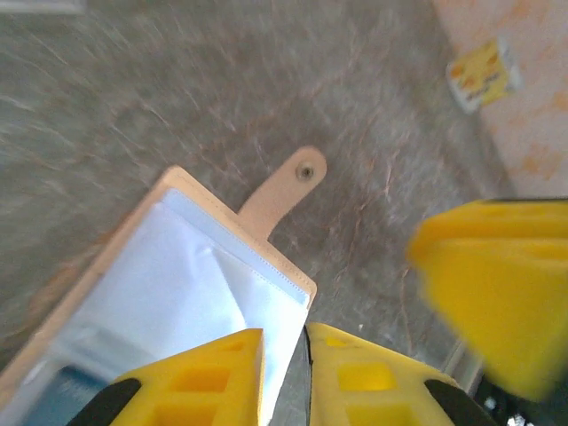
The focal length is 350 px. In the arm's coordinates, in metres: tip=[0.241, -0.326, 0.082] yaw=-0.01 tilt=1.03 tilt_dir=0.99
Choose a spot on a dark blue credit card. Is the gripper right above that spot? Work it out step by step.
Dark blue credit card: pixel (62, 395)
Going straight down, the gripper lands at: (176, 343)
Error right in the picture ≈ -0.038 m
Error up in the picture ≈ -0.015 m
Picture right, in the arm's axes = (cos(yaw), sin(yaw)) = (cos(-0.01), sin(-0.01)) = (1.000, -0.010)
Picture up, in the arm's axes = (-sin(yaw), cos(yaw)) = (0.010, 1.000)
Move = error right × picture right + error up × picture up = -0.038 × (1.000, -0.010) + (-0.015) × (0.010, 1.000) = (-0.038, -0.015) m
New position = tip + move = (0.241, -0.326) + (-0.038, -0.015) = (0.203, -0.341) m
Length of the move = √((-0.038)² + (-0.015)²) = 0.041 m
Lined up (within 0.02 m)? 0.041 ≥ 0.02, so no
